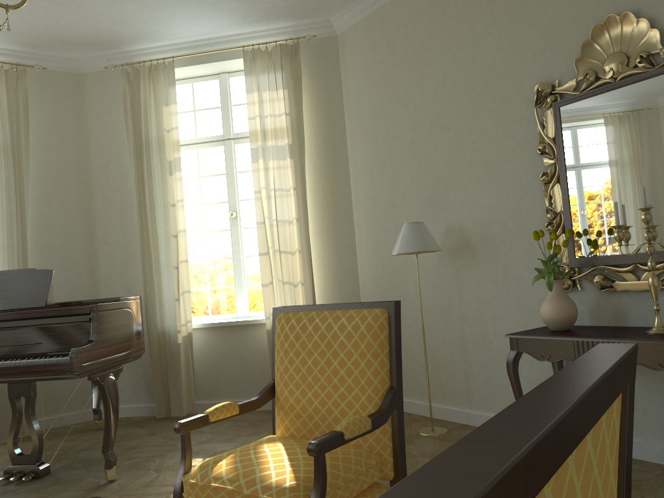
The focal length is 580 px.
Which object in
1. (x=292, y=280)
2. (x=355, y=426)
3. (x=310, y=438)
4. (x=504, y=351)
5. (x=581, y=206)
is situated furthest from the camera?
(x=292, y=280)

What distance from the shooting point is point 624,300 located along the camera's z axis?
3.37 m

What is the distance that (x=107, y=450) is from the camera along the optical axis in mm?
3735

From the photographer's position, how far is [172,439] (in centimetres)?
466

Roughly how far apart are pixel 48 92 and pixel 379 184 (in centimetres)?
343

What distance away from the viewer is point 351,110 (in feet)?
17.6

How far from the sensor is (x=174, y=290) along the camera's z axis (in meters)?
5.38

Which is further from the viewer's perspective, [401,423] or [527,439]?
[401,423]

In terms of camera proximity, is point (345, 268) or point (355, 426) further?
point (345, 268)

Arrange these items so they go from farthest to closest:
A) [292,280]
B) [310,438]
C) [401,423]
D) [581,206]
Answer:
[292,280] → [581,206] → [310,438] → [401,423]

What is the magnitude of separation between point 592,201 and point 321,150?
8.81 ft

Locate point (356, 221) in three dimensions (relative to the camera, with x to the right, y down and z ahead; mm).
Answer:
(227, -257, 5364)

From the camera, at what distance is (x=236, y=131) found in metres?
5.93

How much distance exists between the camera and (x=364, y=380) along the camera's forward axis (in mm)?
2224

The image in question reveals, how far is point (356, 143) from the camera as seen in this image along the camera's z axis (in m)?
5.32

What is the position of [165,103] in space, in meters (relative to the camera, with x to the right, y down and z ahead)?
(-1.59, -1.39, 5.50)

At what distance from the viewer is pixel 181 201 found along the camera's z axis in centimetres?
548

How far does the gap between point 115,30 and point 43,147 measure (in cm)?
137

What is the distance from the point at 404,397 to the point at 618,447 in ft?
14.4

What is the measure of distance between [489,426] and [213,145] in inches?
230

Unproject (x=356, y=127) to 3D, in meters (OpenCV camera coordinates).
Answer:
(0.23, -1.12, 5.30)

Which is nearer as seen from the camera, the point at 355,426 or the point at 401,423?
the point at 355,426

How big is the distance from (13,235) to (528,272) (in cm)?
446
